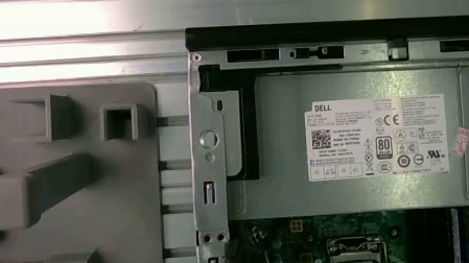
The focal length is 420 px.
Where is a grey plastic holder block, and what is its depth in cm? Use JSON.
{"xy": [15, 200], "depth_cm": 23.0}
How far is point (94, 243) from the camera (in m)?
0.368
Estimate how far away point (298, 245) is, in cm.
35.8
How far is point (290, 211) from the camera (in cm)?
22.1
